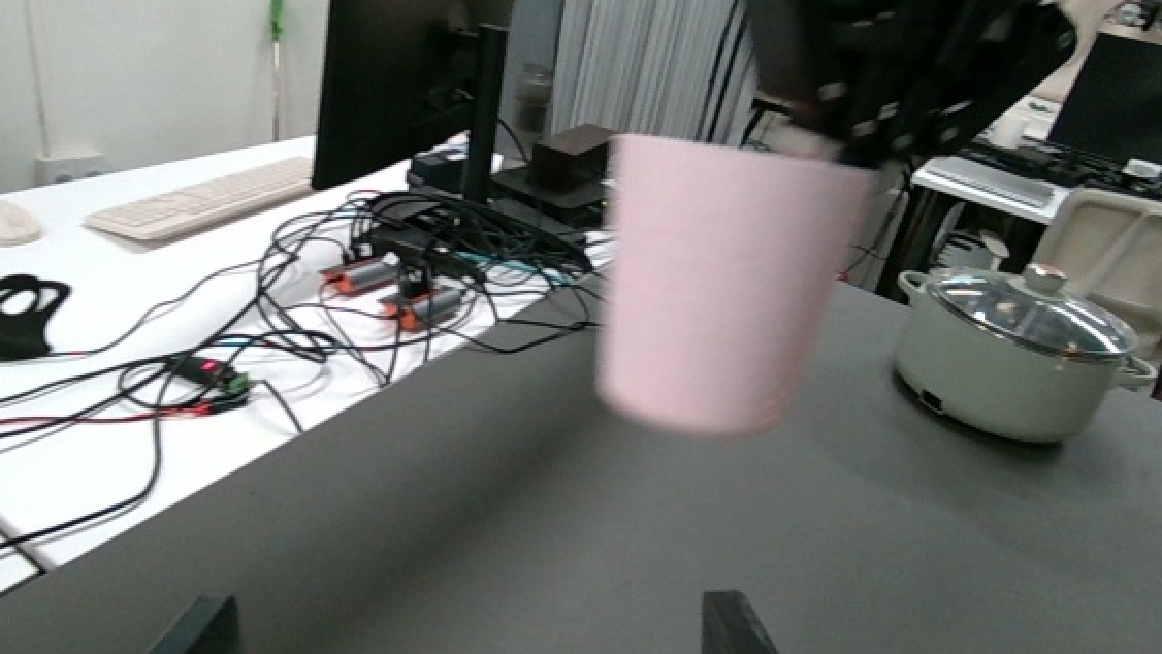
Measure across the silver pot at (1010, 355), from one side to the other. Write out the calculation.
Real size ≈ 21.7 cm
Edges: (1024, 271), (1024, 440)
Apparent size = 440 - 271 = 169 px
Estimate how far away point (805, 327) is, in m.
0.254
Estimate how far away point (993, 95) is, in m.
0.268
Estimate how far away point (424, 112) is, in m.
1.085
